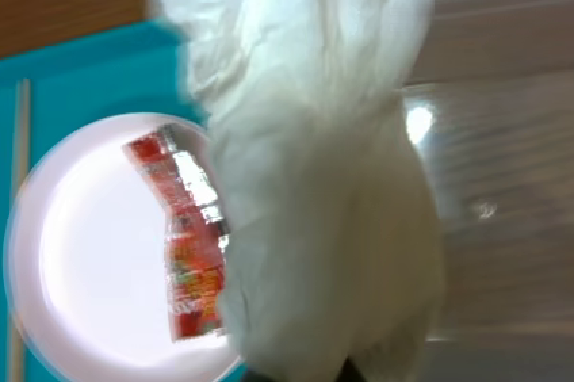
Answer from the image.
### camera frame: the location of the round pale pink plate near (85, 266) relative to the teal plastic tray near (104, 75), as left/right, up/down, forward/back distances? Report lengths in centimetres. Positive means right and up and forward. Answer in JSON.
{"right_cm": -0.8, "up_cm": -13.6, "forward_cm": -1.1}

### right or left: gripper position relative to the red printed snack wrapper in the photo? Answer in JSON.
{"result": "right"}

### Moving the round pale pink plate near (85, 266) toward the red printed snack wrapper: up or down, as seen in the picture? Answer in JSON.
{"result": "up"}

